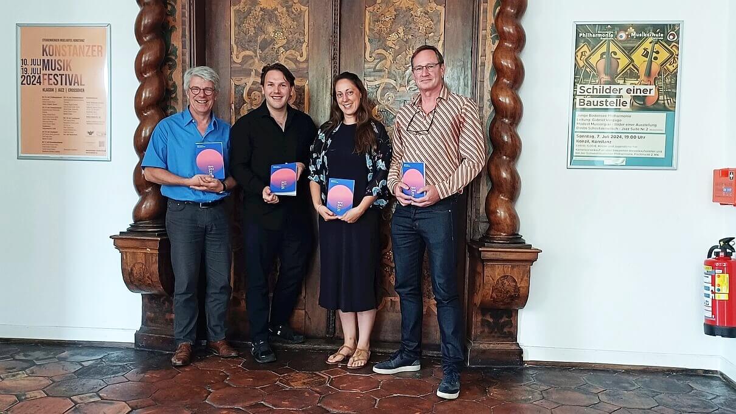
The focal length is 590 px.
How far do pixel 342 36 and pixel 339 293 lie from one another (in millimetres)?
1580

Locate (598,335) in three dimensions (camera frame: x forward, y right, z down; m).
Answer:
(3.44, 1.34, 0.75)

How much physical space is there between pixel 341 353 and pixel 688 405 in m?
1.78

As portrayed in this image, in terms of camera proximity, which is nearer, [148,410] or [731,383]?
[148,410]

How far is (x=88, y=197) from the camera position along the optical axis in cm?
369

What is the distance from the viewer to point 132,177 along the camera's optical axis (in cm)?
359

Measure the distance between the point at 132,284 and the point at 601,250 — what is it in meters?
2.75

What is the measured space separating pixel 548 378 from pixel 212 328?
6.32 feet

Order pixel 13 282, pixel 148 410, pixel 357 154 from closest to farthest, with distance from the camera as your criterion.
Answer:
1. pixel 148 410
2. pixel 357 154
3. pixel 13 282

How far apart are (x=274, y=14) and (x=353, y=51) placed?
21.8 inches

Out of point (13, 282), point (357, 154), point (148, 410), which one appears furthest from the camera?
point (13, 282)

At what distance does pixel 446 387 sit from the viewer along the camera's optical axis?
2867mm

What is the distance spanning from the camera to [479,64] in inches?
135

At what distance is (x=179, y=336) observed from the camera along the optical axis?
11.2ft

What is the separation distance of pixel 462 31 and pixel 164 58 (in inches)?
71.3

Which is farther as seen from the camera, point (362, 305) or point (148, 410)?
point (362, 305)

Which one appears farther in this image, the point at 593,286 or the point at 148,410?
the point at 593,286

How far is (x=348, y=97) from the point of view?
3133 mm

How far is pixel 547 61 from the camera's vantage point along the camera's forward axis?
3387 mm

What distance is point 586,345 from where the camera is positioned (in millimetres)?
3451

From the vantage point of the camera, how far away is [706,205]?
3342mm

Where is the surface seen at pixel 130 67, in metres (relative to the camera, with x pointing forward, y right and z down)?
(3.64, -1.46, -0.86)

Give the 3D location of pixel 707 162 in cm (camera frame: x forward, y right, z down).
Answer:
(334, 192, -25)
